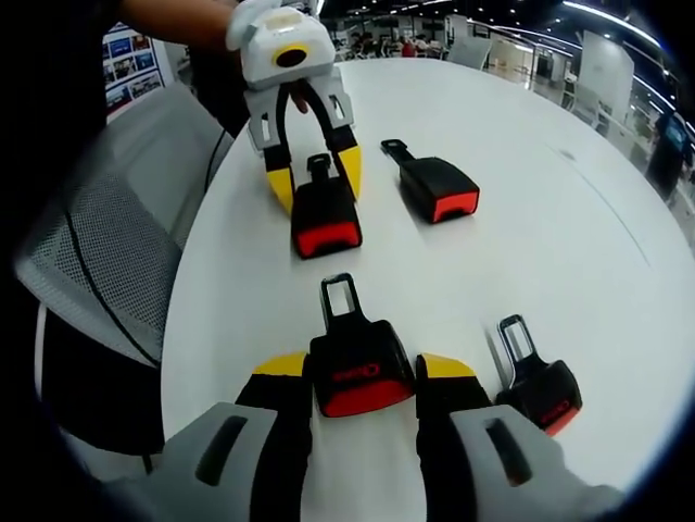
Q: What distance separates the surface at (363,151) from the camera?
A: 0.276 m
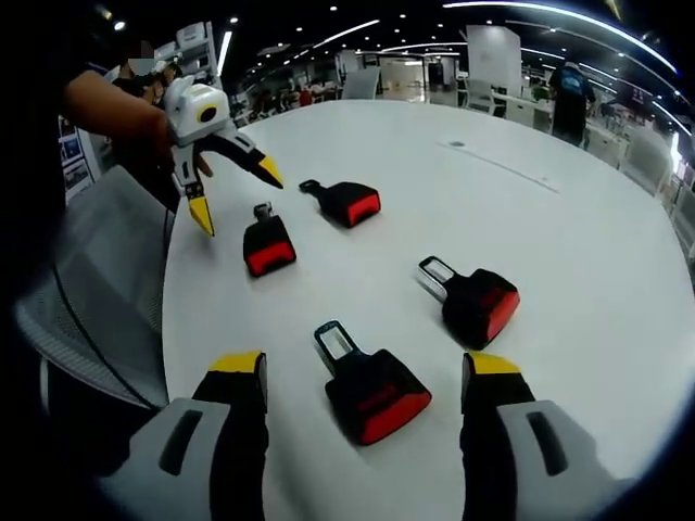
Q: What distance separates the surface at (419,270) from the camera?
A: 0.201 m
